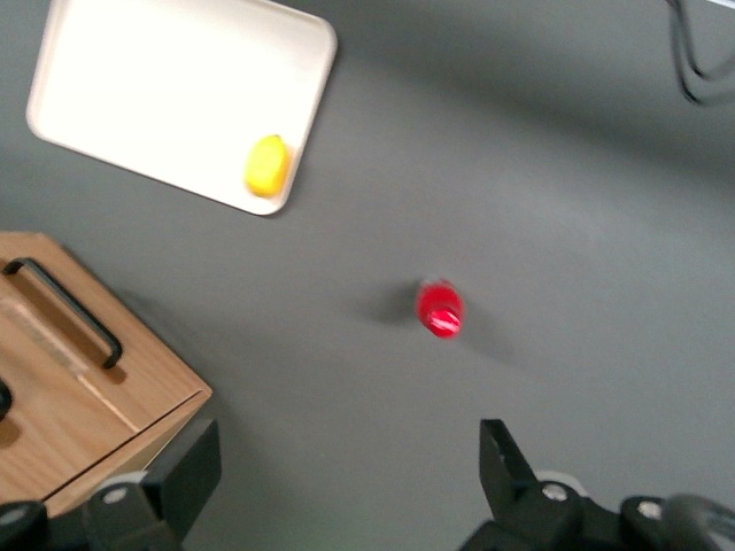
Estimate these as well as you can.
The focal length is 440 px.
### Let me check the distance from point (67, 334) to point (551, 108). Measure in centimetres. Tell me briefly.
Somewhere around 65.8 cm.

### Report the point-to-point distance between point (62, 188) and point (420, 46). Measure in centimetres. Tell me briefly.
Around 54.2 cm, point to point.

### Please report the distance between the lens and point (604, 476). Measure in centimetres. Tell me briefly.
Roughly 62.0 cm from the viewpoint.

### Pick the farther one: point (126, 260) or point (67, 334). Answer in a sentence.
Point (126, 260), it's more distant.

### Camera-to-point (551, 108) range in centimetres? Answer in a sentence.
It's roughly 57.0 cm from the lens.

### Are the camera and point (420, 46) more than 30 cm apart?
Yep

